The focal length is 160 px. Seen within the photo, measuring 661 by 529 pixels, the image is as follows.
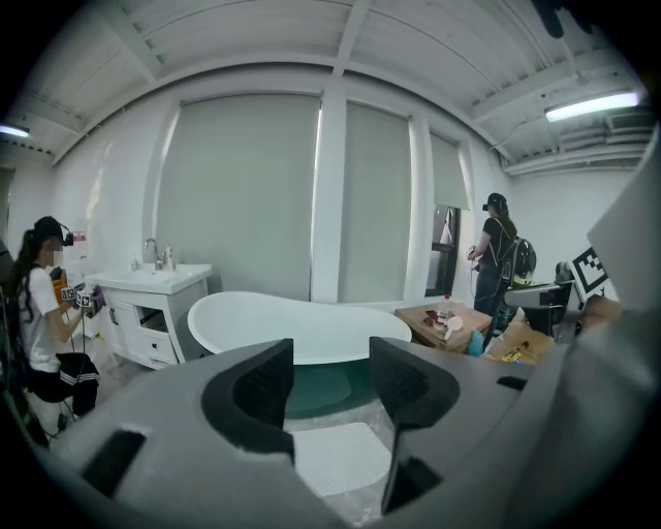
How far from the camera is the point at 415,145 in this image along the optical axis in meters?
1.34

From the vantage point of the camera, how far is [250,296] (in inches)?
42.33

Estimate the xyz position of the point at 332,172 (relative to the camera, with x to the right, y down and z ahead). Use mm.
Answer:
(6, -764, 1176)

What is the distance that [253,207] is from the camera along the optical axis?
1.19 metres

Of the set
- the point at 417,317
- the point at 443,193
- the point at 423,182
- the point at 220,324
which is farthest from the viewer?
the point at 443,193

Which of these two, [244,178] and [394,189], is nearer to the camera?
[244,178]

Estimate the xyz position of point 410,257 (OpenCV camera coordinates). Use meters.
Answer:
(0.839, -0.071, 1.547)

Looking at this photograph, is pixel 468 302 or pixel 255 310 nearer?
pixel 255 310

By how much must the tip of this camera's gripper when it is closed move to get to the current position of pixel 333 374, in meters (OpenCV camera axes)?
(0.000, 0.433, 0.494)

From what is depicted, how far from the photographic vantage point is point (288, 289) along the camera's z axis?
4.420 feet

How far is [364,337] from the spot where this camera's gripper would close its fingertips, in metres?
1.14

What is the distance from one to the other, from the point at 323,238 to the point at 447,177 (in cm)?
175.0

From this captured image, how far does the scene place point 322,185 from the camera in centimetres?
117.6

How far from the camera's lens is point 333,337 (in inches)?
44.99

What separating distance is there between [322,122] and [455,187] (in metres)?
1.74

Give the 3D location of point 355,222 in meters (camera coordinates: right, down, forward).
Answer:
(0.228, -0.391, 1.414)

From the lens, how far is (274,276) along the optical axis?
130.9cm

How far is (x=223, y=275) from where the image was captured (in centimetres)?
121.6

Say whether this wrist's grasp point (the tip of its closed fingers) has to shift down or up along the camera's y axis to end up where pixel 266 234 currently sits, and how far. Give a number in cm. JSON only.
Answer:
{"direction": "up", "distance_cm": 31.1}

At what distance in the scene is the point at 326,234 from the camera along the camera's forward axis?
122.5 centimetres

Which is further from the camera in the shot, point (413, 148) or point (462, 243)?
point (462, 243)

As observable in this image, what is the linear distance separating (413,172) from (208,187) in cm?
203.1

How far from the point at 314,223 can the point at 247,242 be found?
0.60 m

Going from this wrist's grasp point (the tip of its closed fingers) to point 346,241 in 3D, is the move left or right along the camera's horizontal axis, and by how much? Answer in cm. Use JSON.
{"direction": "right", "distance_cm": 13.2}

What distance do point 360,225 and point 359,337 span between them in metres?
0.97

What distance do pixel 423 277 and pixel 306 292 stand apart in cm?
115.6

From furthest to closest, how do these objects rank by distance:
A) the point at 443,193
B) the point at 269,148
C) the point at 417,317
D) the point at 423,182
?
the point at 443,193 → the point at 423,182 → the point at 269,148 → the point at 417,317
